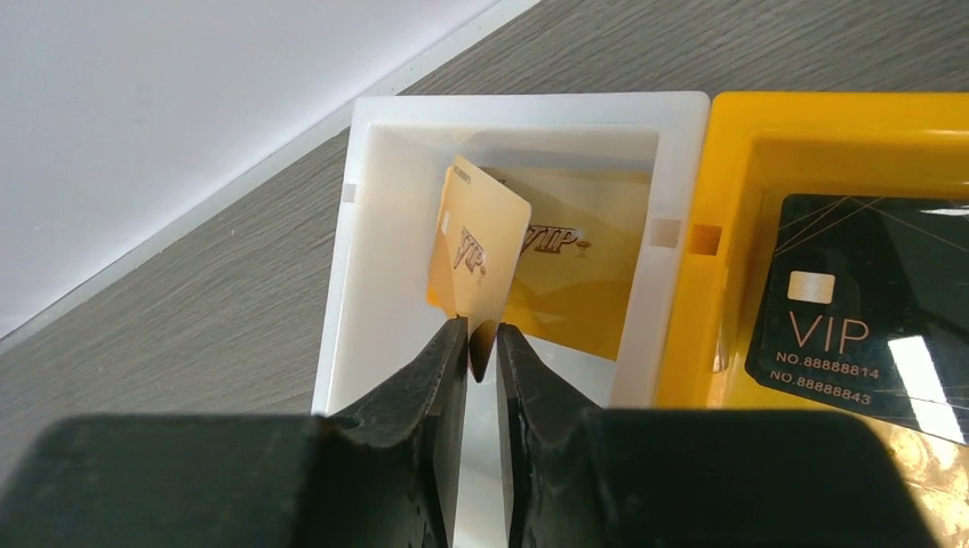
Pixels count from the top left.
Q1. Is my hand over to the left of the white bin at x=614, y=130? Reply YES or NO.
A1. YES

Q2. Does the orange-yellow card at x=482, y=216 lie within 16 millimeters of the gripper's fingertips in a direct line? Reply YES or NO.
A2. NO

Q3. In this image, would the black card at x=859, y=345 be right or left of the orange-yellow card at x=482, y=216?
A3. Right

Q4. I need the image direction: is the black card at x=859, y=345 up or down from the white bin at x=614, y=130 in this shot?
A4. Down

